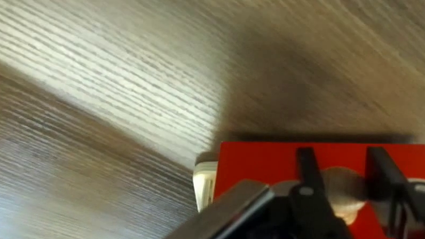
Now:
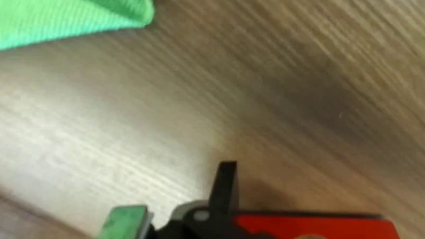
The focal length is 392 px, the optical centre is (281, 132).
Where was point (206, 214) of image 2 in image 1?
on the gripper
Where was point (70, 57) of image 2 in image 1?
out of view
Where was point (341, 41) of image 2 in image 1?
out of view
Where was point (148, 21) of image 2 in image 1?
out of view
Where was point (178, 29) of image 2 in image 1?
out of view
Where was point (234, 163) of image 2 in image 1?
on the gripper
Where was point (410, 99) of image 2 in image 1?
out of view
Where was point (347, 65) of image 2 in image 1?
out of view
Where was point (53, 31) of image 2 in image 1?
out of view
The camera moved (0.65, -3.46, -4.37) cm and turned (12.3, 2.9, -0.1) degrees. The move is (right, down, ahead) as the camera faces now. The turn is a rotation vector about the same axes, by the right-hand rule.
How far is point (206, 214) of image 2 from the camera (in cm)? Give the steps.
Match in image 1: it moves with the camera, so can't triangulate
Depth by eye: about 11.4 cm
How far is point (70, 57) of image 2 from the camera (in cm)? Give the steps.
Match in image 1: out of view, so can't triangulate
Depth by eye: about 18.9 cm
